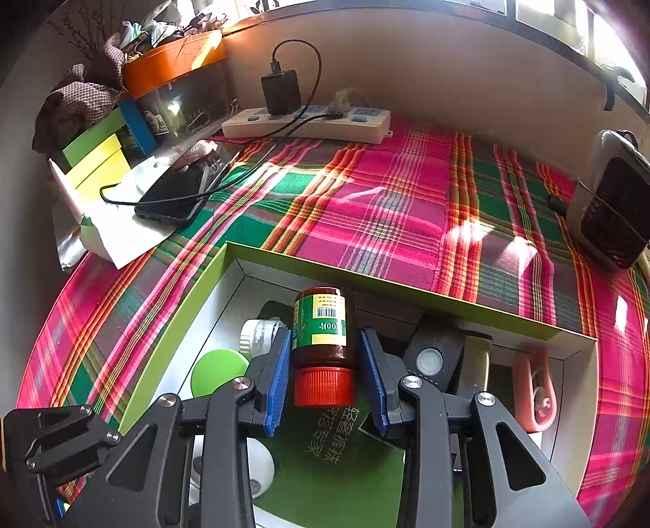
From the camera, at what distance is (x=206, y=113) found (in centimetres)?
41.6

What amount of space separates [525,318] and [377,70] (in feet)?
1.29

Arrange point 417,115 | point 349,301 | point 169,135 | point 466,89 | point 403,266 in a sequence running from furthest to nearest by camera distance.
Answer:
point 169,135
point 417,115
point 466,89
point 403,266
point 349,301

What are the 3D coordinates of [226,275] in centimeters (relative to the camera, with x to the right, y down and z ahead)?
(-6.2, 0.2, 15.2)

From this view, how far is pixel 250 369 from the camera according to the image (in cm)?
9.0

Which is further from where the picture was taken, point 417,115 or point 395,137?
point 417,115

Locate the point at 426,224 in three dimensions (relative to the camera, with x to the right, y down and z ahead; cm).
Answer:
(8.2, -3.8, 18.5)

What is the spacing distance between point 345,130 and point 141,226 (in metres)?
0.26

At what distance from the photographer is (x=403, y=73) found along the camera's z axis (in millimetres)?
277

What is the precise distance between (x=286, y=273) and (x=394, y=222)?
9.7 cm

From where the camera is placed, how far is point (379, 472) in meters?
0.09

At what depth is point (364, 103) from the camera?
0.32 m

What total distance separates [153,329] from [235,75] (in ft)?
1.74

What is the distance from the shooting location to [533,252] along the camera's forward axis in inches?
6.18

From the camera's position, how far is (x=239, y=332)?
0.15 meters

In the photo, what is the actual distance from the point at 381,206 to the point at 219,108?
48.1 cm

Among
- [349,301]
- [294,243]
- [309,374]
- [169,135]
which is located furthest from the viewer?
[169,135]

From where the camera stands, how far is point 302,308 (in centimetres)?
12.0

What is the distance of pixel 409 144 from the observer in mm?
273

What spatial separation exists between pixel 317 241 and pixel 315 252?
0.01 meters

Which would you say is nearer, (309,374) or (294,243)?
(309,374)

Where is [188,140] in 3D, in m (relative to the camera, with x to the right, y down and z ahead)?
(-0.264, -0.259, 0.390)
